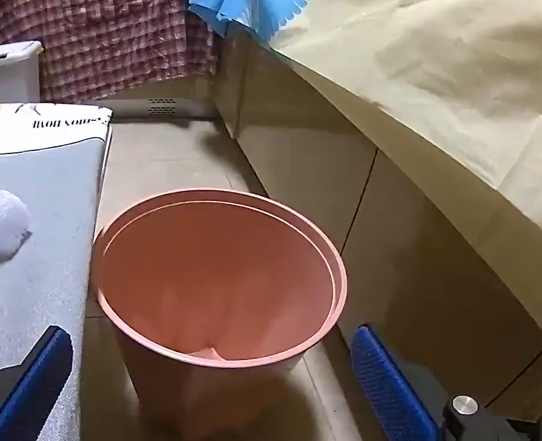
Camera-to-pixel (197, 6) range? Report lengths in centimetres. Reply in plain English.
=> Depth: 80.6 centimetres.
With pixel (443, 205) as zero, what's the depth of pixel (362, 214)? Report lengths in centimetres. Reply in plain English.
=> That's about 17.7 centimetres.
What's the depth of pixel (332, 180) in this frame? Report lengths in centimetres. Reply in plain English.
=> Around 51.9 centimetres.
Which is nearer to the camera, would you say: pixel (51, 72) or pixel (273, 70)? Reply in plain English.
=> Pixel (273, 70), it seems.
Quick one: depth of pixel (29, 313)? Report lengths in centimetres. Reply in plain English.
=> Pixel (29, 313) sits about 18.4 centimetres away.
Between pixel (197, 6) and pixel (273, 70), how far is it? Report lengths in centimetres. Reply in plain English.
=> Somewhere around 33.9 centimetres.
